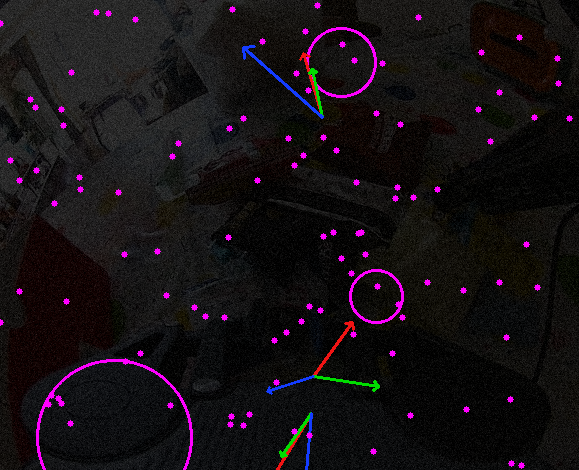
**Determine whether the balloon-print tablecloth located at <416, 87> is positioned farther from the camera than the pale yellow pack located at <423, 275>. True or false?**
True.

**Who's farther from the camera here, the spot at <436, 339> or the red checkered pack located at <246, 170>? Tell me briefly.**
It's the red checkered pack located at <246, 170>.

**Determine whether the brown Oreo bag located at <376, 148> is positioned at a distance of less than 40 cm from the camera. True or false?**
True.

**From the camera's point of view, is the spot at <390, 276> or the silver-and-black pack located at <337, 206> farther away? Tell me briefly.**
The farther one is the silver-and-black pack located at <337, 206>.

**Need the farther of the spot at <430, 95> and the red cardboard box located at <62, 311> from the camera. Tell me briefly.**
The spot at <430, 95> sits farther back.

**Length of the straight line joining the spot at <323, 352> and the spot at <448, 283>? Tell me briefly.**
About 8.3 cm apart.

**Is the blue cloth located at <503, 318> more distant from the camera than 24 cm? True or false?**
False.

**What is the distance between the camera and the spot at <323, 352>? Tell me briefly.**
Estimated at 9.5 cm.

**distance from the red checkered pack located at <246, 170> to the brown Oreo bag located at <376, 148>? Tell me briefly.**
The distance is about 10.6 cm.

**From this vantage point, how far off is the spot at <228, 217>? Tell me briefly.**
Estimated at 24.5 cm.

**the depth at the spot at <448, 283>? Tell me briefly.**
12.8 cm, roughly.

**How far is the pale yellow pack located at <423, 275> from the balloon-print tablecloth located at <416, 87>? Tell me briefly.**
It's about 31.9 cm.

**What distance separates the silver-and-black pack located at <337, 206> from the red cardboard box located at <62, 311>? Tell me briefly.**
Around 22.8 cm, point to point.

